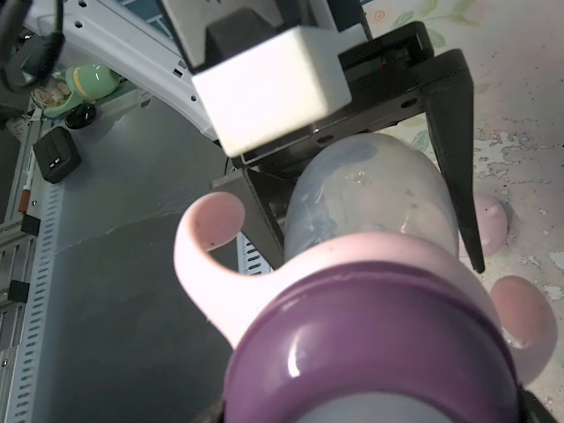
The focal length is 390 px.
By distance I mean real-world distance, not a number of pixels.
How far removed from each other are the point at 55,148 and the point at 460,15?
73.4 cm

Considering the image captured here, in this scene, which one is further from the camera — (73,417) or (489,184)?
(73,417)

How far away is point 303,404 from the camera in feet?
0.240

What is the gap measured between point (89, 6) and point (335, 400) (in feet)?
1.282

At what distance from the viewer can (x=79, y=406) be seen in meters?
0.591

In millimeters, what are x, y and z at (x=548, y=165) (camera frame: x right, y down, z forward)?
(322, -51, 411)

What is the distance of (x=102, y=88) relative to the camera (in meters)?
0.791

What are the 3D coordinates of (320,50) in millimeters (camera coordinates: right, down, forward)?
(10, -36, 91)

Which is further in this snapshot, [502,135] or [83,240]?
[83,240]

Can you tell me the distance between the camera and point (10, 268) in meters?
0.759

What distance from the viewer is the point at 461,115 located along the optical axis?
0.145 meters

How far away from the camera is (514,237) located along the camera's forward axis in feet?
1.324

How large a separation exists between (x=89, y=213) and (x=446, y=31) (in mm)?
638

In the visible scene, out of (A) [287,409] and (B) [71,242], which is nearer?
(A) [287,409]

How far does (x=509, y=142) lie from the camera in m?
0.441

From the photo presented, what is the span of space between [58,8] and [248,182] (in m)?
0.187

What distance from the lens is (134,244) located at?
649 millimetres

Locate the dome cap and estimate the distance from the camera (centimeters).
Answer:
(492,221), 37.8 centimeters
